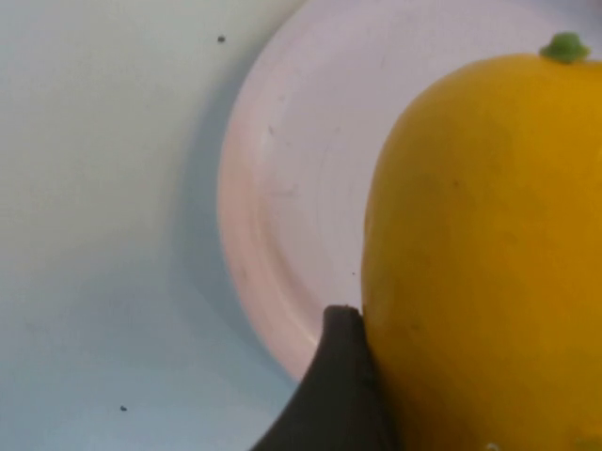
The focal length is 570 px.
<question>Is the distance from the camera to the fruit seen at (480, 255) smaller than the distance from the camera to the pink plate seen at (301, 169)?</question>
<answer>yes</answer>
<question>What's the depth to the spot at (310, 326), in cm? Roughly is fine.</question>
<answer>~24cm</answer>
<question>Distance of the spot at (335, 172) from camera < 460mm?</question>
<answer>yes</answer>
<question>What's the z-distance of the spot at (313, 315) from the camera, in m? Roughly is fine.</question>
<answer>~0.24m</answer>
